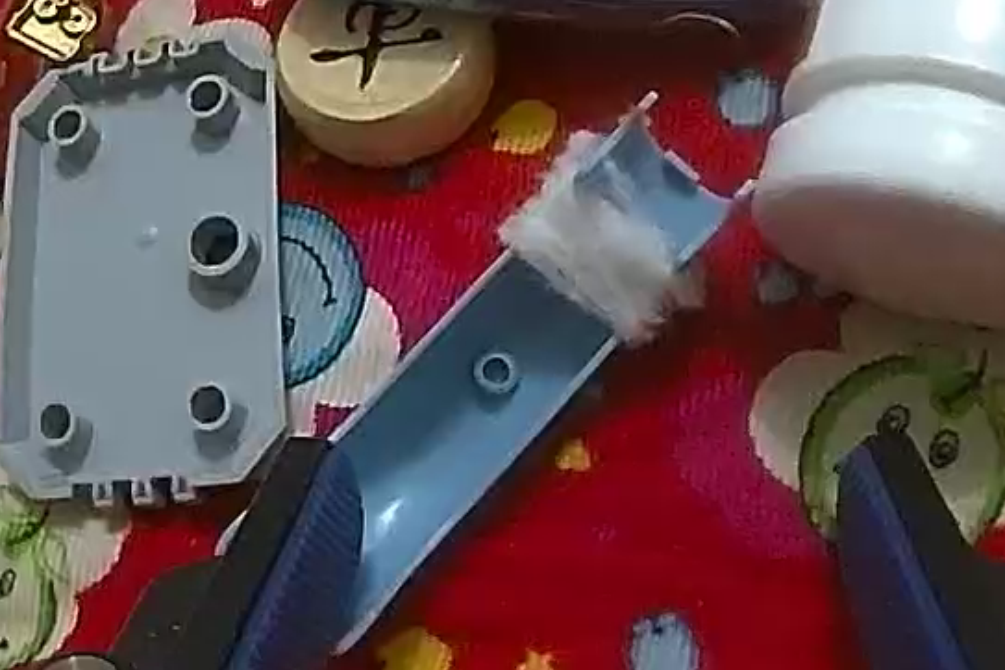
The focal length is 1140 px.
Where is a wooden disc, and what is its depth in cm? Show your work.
Pixel: (384, 58)
Edges: (278, 67), (485, 104)
Span in the image = √((485 − 278)² + (104 − 67)²) = 210 px
True span ≈ 3.0 cm
Distance from the camera = focal length × true span ÷ span in the image = 1140 × 3.0 ÷ 210 = 16.3 cm
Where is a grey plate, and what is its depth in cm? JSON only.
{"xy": [143, 280], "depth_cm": 15.2}
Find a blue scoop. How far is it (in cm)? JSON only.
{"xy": [513, 372], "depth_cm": 13.5}
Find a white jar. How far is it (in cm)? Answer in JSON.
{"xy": [957, 113], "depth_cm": 11.0}
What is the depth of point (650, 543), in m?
0.13
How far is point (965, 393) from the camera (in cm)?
13.1
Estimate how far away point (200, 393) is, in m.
0.14
